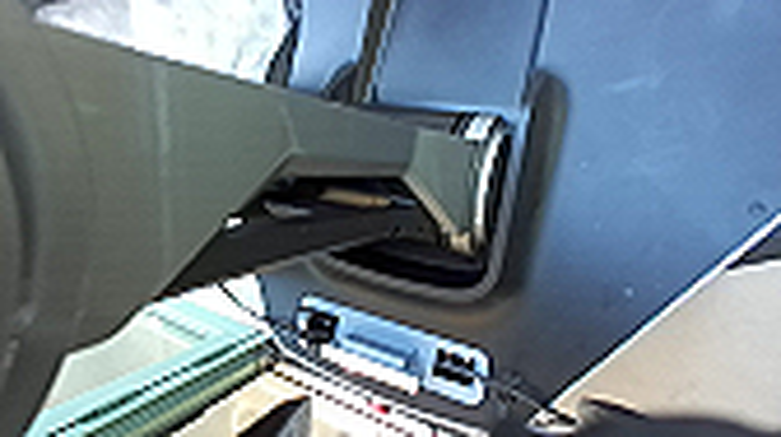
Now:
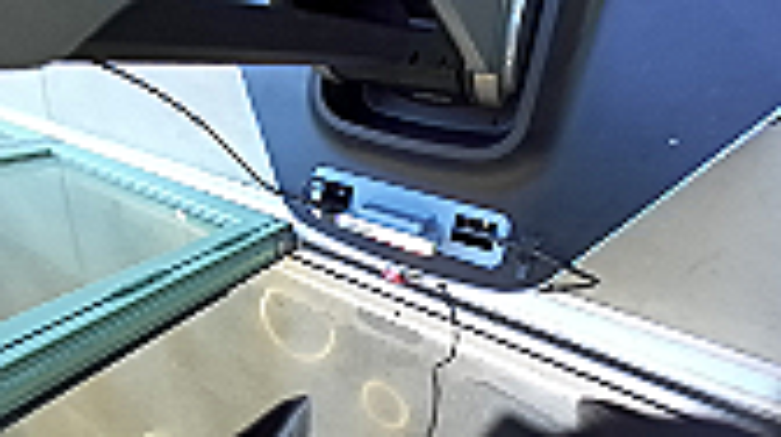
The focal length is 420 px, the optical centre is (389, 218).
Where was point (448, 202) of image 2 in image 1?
[430, 337]
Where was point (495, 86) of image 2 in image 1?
[467, 241]
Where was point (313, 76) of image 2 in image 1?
hidden
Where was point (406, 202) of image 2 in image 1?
[391, 335]
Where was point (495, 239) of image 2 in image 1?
[476, 376]
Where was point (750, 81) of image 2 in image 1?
[686, 243]
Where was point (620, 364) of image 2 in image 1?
out of view
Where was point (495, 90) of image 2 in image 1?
[467, 244]
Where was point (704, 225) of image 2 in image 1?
[677, 352]
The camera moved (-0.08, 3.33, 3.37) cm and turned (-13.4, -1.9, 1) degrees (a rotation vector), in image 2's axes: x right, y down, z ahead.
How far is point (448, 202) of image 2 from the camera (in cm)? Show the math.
Same point in image 1: (430, 337)
Lens distortion: small
Without the rotation = (430, 337) rotated by (13.4, 1.9, -1) degrees = (444, 235)
Parallax in y = 235 - 202 = 33 px
Pixels from centre = 235 - 218 = 17 px
Depth = (focal length * move down - pixels from centre * move ahead) / parallax = (420 * 3.33 - 17 * 3.37) / 33 = (1398.6 - 57.29) / 33 = 1341.31 / 33 = 40.6 cm
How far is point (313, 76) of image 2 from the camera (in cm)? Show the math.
Same point in image 1: hidden, so can't triangulate
Estimated depth ~ 42.9 cm
